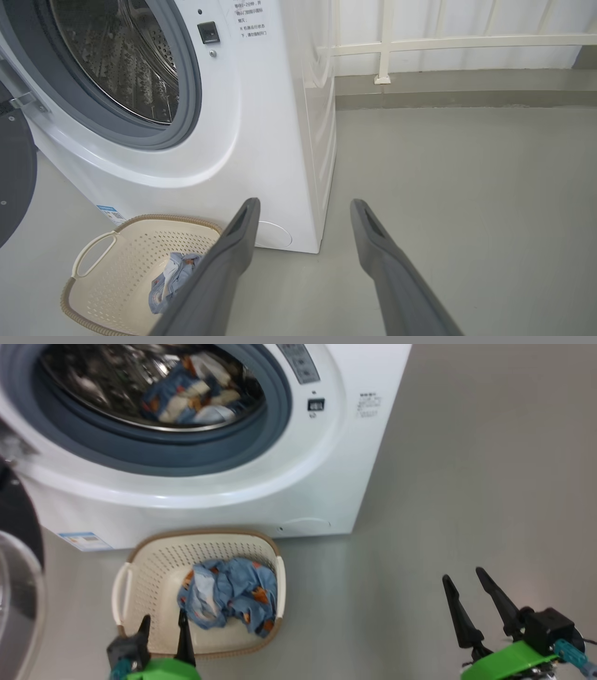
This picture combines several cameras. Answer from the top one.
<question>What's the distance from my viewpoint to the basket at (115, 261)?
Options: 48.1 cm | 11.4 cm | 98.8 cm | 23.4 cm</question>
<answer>48.1 cm</answer>
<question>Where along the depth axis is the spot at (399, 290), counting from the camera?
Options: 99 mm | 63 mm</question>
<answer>63 mm</answer>
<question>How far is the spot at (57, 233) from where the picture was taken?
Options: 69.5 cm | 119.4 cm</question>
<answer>69.5 cm</answer>
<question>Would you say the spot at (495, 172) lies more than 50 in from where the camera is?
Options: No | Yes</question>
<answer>No</answer>
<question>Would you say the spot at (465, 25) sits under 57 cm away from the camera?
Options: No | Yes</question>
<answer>No</answer>
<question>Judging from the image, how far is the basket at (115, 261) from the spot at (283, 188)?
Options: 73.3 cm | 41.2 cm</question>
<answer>41.2 cm</answer>
